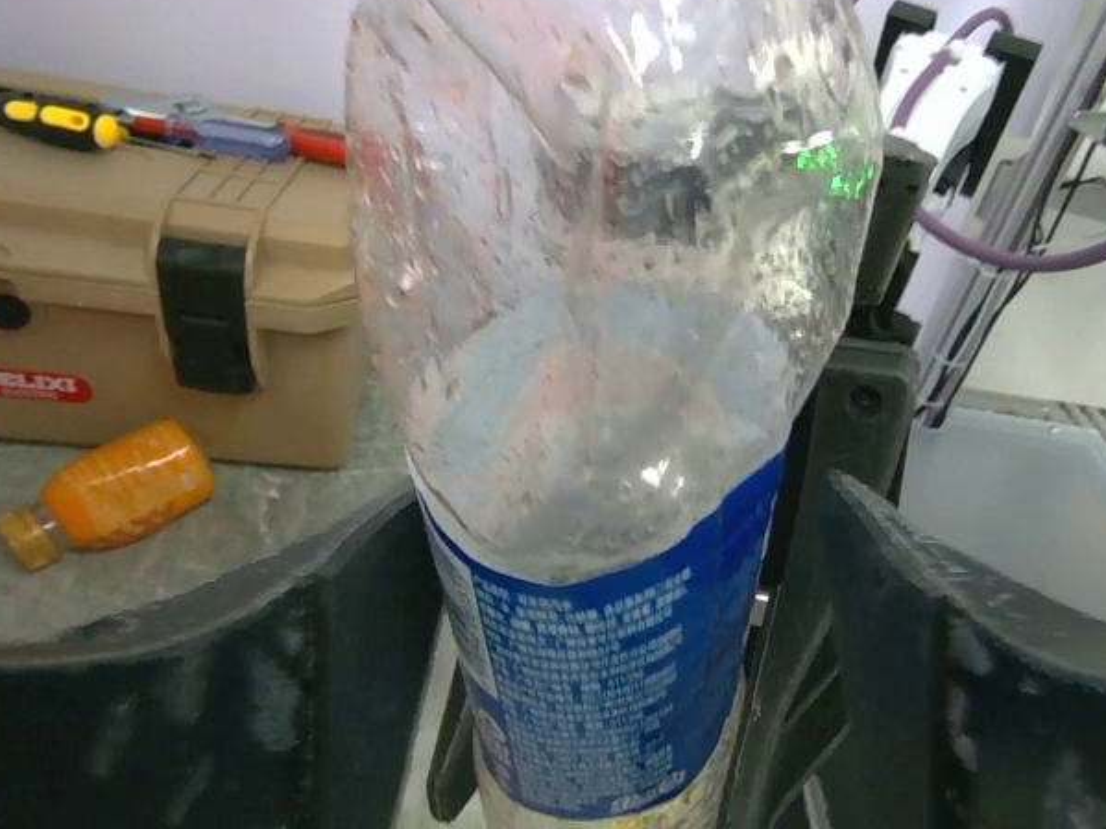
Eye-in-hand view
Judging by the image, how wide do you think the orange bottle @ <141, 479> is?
2.5 in.
